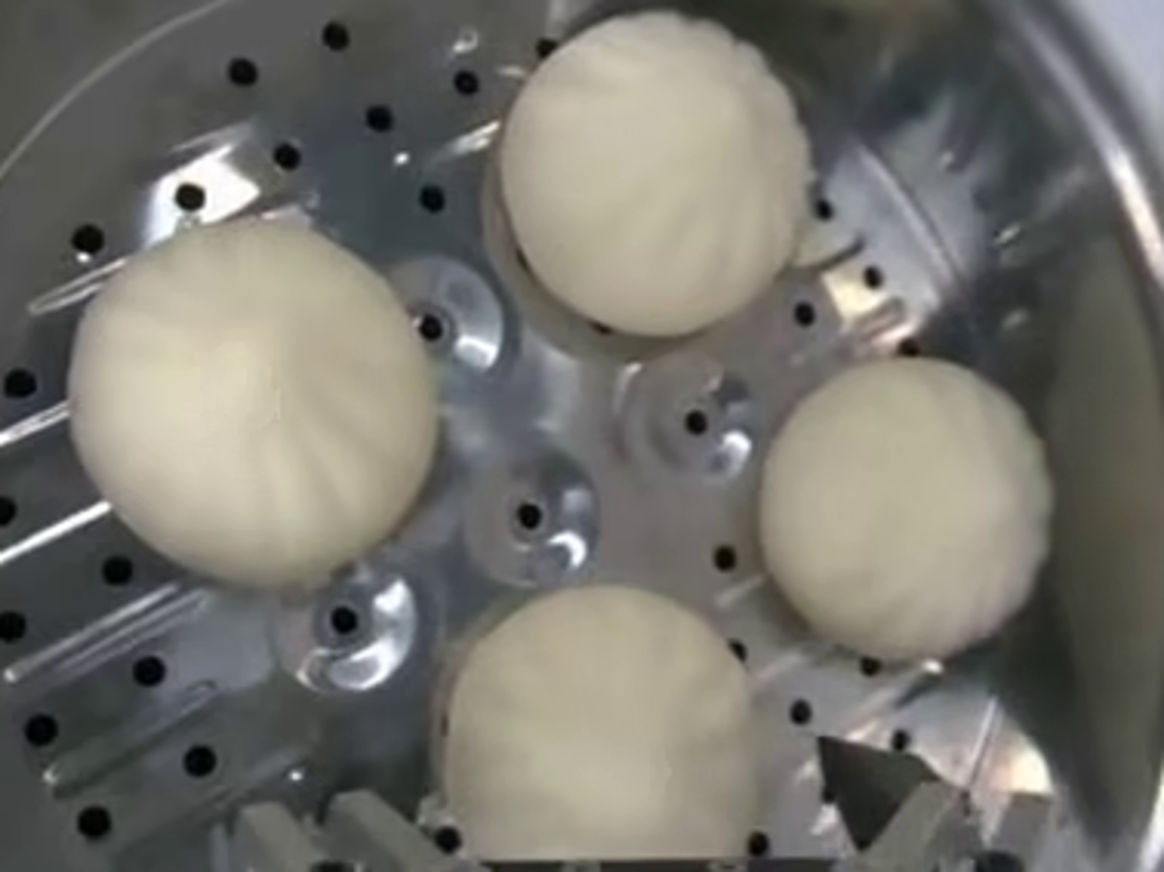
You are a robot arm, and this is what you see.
In this picture, how far from the camera is the cream-white baozi near column 654, row 146 (inches)? Round it.
9

Can you estimate how wide the cream-white baozi near column 654, row 146 actually is (inches)? Round it.
3

